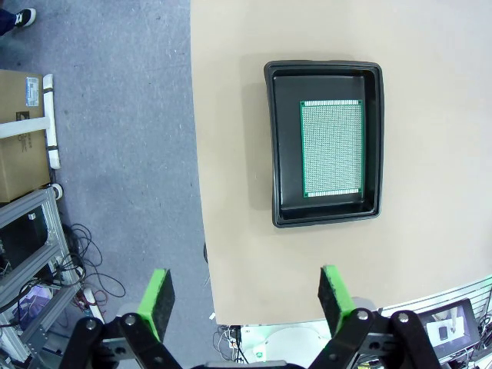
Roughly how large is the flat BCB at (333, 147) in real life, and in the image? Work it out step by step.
Real span ≈ 12.1 cm
Edges: (331, 99), (335, 195)
Span in the image = √((335 - 331)² + (195 - 99)²) = 96 px
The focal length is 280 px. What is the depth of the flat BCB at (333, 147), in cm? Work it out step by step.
Distance = focal length · real span / span in the image = 280 · 12.1 / 96 = 35.3 cm
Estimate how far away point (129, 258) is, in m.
1.379
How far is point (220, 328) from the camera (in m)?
1.518
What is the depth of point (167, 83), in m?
1.122
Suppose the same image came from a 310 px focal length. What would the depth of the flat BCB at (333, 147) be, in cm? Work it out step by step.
Distance = focal length · real span / span in the image = 310 · 12.1 / 96 = 39.1 cm
